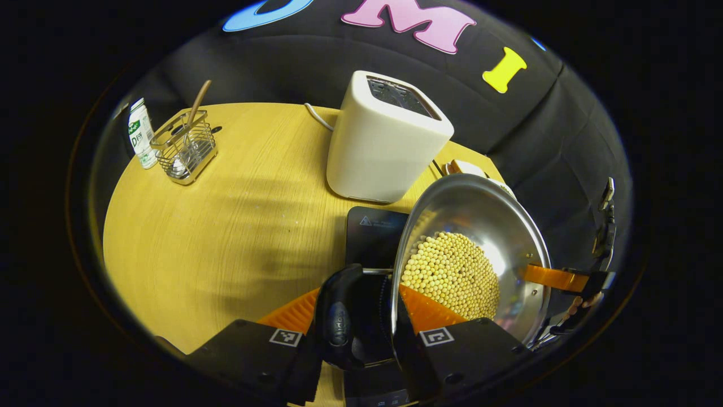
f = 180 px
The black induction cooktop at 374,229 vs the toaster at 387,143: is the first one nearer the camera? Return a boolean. false
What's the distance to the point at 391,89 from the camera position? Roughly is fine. 237 mm
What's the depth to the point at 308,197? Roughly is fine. 267 mm
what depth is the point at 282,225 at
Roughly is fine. 229 mm
